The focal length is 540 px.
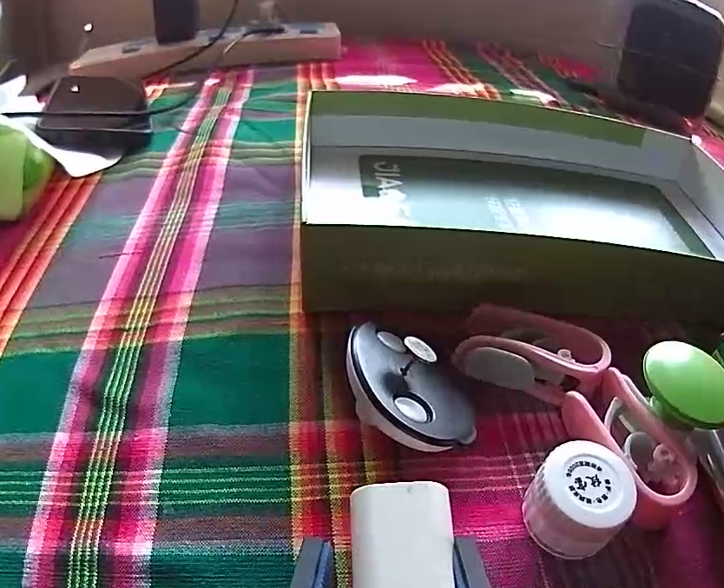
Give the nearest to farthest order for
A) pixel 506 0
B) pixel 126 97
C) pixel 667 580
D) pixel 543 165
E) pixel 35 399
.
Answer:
pixel 667 580, pixel 35 399, pixel 543 165, pixel 126 97, pixel 506 0

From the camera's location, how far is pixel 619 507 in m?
0.112

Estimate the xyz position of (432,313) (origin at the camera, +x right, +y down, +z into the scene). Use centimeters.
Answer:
(2.5, 0.7, 18.9)

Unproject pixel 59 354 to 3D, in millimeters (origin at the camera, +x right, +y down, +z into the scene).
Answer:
(-109, 17, 170)

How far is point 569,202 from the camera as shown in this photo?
0.872 feet

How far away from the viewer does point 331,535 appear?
124mm

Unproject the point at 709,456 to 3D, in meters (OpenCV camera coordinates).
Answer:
(0.109, 0.045, 0.135)

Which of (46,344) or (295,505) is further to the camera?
(46,344)

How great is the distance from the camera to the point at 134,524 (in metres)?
0.122

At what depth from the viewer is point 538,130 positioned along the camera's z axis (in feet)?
0.965

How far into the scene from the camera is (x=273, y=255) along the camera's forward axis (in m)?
0.214

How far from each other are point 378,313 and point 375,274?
1.7 cm

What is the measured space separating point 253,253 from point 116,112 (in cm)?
18.9

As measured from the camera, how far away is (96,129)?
0.282m

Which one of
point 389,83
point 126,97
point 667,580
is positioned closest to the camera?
point 667,580

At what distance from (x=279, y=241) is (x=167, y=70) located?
0.322 meters

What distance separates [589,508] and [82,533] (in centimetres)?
13.2

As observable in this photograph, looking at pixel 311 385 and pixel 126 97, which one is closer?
pixel 311 385

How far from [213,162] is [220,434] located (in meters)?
0.178

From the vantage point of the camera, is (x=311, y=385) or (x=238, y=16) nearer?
(x=311, y=385)

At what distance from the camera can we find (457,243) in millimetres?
170

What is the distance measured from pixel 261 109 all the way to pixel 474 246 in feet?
0.743

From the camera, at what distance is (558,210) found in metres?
0.257
